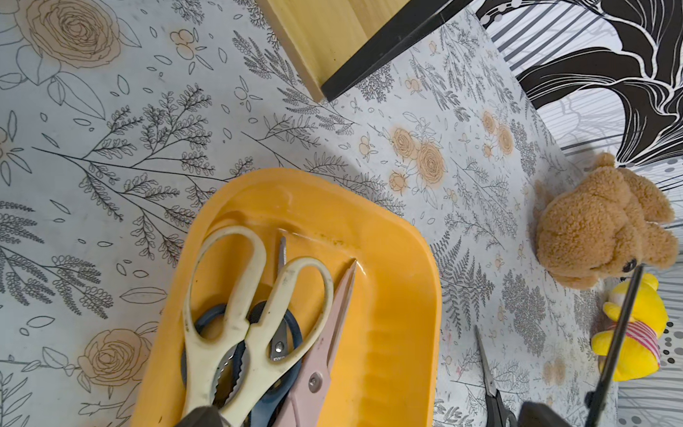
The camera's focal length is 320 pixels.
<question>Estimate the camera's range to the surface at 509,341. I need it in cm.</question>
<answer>Roughly 37.6 cm.</answer>
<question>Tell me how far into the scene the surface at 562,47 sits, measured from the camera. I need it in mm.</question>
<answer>Roughly 447 mm.</answer>
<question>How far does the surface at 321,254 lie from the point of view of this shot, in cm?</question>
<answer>Roughly 24.0 cm.</answer>
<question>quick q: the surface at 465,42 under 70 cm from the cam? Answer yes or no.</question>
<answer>Yes.</answer>
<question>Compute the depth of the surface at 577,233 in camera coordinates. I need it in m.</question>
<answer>Roughly 0.387 m.</answer>
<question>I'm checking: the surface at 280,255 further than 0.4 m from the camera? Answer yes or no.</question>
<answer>No.</answer>
